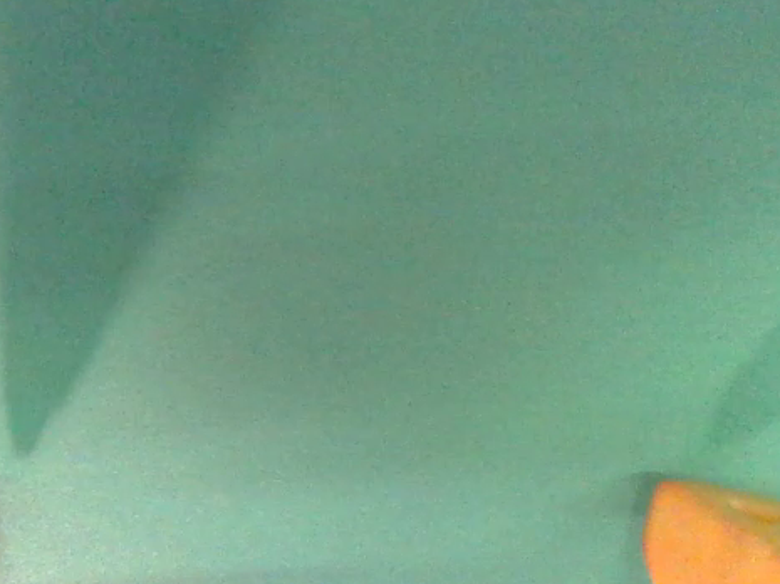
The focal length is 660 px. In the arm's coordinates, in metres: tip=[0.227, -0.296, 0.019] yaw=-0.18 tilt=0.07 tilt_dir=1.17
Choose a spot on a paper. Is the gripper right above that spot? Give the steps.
Paper: pixel (311, 207)
Going straight down, the gripper lands at: (310, 497)
Error right in the picture: about 0.000 m
Error up in the picture: about 0.045 m
Picture right, in the arm's axes = (cos(yaw), sin(yaw)) = (cos(-0.18), sin(-0.18)) = (0.984, -0.179)
Picture up, in the arm's axes = (-sin(yaw), cos(yaw)) = (0.179, 0.984)
Move = error right * picture right + error up * picture up = 0.000 * (0.984, -0.179) + 0.045 * (0.179, 0.984) = (0.008, 0.044) m
Goal = tip + move = (0.227, -0.296) + (0.008, 0.044) = (0.235, -0.252) m
Length of the move = sqrt(0.008^2 + 0.044^2) = 0.045 m
Lined up (within 0.02 m)? 0.045 >= 0.02, so no
